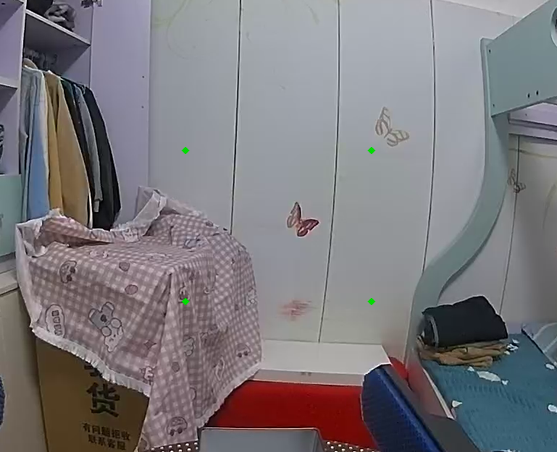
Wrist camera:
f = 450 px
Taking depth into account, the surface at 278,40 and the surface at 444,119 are 74cm apart.
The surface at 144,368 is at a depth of 103cm.
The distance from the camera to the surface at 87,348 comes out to 106cm.
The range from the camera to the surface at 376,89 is 173cm.
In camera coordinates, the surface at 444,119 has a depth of 172cm.
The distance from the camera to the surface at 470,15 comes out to 167cm.
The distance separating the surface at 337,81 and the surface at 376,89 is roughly 16cm.
